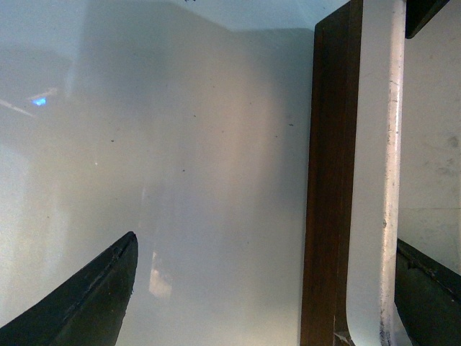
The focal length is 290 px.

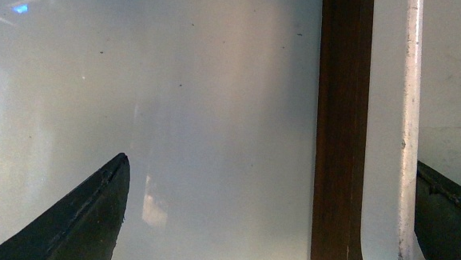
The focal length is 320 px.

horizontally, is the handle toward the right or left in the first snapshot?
right
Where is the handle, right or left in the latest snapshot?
right
